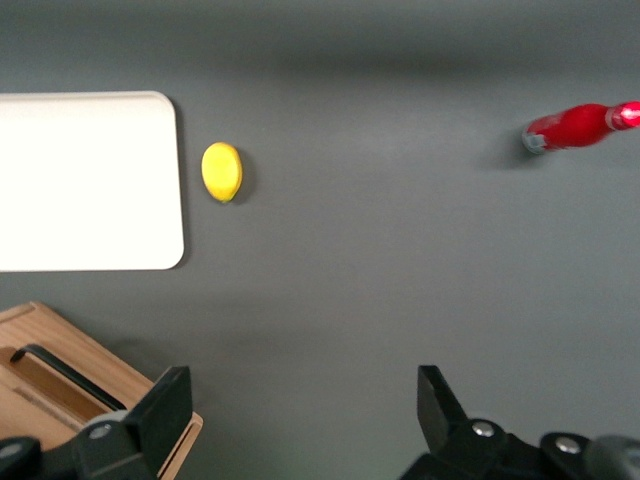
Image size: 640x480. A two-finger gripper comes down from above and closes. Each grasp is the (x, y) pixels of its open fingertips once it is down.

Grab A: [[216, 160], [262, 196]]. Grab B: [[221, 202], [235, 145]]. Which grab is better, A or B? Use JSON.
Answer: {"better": "B", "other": "finger_hits_object"}

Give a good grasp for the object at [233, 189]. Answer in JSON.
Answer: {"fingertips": [[199, 169], [250, 175]]}

